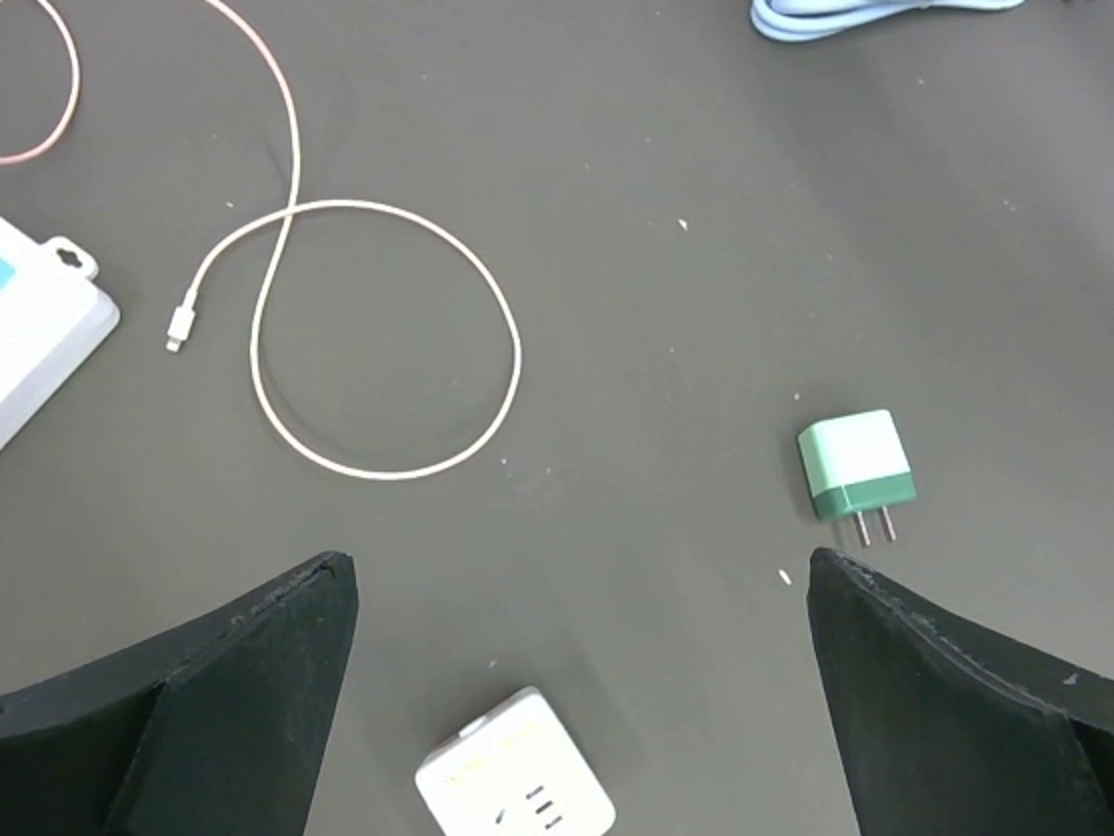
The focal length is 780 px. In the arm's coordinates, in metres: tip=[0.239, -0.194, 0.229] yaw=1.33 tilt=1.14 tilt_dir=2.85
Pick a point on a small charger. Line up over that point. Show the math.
Small charger: pixel (859, 469)
Going straight down, the gripper lands at: (541, 633)
Offset right in the image ≈ 0.143 m
Offset up in the image ≈ 0.072 m
Image right, in the arm's axes = (cos(yaw), sin(yaw)) = (cos(1.33), sin(1.33)) = (0.238, 0.971)
Image up, in the arm's axes = (-sin(yaw), cos(yaw)) = (-0.971, 0.238)
Move = offset right · image right + offset up · image up = 0.143 · (0.238, 0.971) + 0.072 · (-0.971, 0.238) = (-0.036, 0.156) m
Target = tip + move = (0.239, -0.194) + (-0.036, 0.156) = (0.203, -0.038) m
Length of the move = √((-0.036)² + 0.156²) = 0.160 m
Lined up before moving (within 0.02 m)? 0.160 ≥ 0.02, so no
